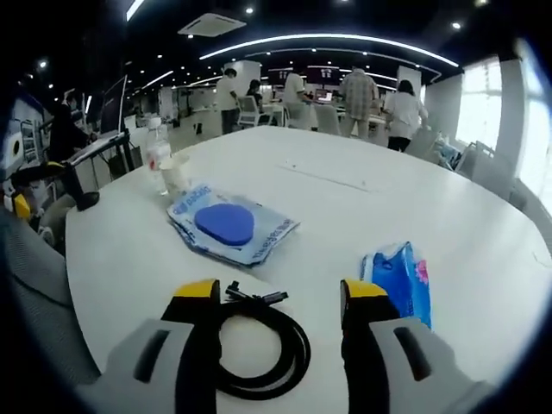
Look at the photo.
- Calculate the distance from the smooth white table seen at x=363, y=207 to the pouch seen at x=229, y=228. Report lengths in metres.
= 0.26
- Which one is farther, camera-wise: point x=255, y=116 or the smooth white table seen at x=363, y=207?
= point x=255, y=116
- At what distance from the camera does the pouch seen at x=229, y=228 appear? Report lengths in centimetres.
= 26
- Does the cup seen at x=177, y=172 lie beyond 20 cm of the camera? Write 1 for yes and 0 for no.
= 1
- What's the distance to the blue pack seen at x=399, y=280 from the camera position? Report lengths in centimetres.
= 17
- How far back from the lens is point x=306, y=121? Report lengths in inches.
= 95
